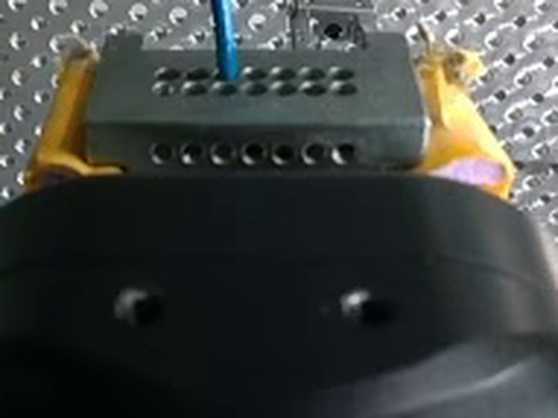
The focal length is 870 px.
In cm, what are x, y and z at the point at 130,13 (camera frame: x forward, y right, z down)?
(43.4, -7.5, -9.8)

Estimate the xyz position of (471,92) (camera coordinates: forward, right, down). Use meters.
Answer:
(0.466, 0.101, -0.062)

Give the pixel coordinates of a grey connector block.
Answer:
(255, 115)

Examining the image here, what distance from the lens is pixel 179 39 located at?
0.443 meters

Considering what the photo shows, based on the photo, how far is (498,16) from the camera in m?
0.446

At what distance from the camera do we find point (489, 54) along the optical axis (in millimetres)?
457

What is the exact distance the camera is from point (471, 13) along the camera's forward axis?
17.50 inches

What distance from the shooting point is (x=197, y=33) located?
1.456ft

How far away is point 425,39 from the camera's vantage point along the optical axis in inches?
17.49

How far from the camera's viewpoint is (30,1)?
427 mm

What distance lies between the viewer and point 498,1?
0.446 m
